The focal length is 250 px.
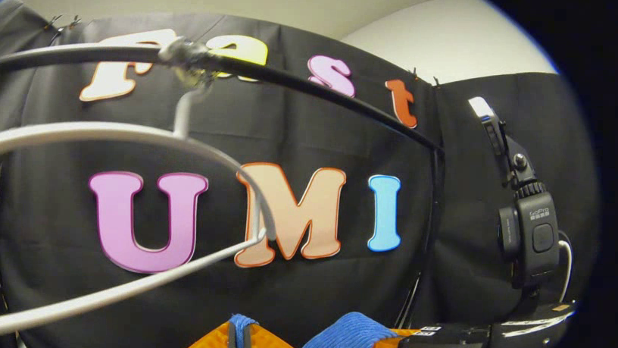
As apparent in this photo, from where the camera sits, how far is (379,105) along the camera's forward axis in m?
0.95

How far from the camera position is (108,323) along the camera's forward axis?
1.081ft

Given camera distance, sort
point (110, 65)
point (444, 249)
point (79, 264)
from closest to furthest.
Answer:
point (79, 264) → point (110, 65) → point (444, 249)

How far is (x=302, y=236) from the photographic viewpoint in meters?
0.64

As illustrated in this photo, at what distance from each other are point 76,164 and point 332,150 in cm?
75.5

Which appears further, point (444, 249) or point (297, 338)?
point (444, 249)

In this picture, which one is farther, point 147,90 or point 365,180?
point 365,180

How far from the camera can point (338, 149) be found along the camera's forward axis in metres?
0.79

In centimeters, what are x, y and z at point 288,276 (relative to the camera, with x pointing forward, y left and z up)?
(60.3, 4.5, -31.2)

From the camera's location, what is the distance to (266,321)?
53.9 centimetres

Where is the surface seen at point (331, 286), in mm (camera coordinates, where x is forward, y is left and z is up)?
(635, -83, -362)

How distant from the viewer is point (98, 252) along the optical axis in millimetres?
383

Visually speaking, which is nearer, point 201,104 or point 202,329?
point 202,329

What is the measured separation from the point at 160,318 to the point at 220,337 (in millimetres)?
531

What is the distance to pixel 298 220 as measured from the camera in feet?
2.13

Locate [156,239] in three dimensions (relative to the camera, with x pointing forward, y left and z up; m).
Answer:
(0.470, 0.358, -0.171)

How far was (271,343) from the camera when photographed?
3.74 inches

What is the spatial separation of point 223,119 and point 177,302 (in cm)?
57.3

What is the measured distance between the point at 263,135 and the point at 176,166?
265 mm

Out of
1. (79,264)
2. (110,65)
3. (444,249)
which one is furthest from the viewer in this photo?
(444,249)

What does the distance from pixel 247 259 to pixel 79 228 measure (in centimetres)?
44.8

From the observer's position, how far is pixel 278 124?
0.72 meters

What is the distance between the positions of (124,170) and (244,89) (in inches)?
17.46
